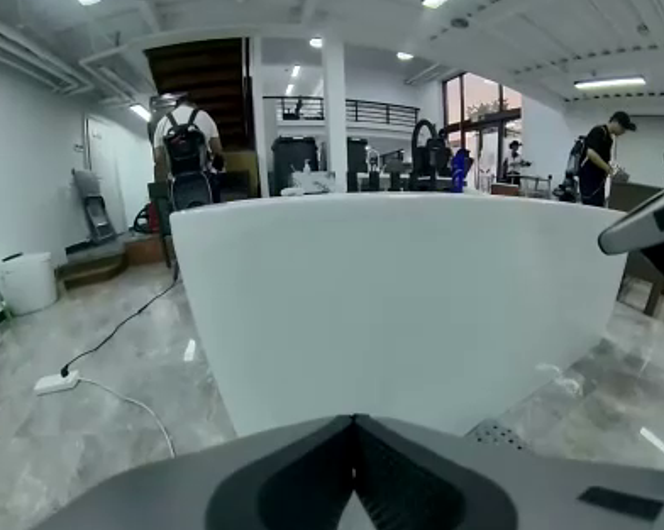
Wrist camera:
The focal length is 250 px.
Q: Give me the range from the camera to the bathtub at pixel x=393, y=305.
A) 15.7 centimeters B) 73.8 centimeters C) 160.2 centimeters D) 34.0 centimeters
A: D) 34.0 centimeters
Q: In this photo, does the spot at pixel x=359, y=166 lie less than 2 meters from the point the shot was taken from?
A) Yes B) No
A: B) No
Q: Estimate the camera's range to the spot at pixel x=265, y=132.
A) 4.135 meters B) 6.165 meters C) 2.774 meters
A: C) 2.774 meters
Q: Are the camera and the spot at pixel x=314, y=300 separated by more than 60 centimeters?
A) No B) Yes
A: A) No
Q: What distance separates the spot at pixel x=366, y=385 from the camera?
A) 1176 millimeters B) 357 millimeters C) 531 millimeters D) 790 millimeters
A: B) 357 millimeters
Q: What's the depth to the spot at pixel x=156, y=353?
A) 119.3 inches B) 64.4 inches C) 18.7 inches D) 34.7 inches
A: D) 34.7 inches
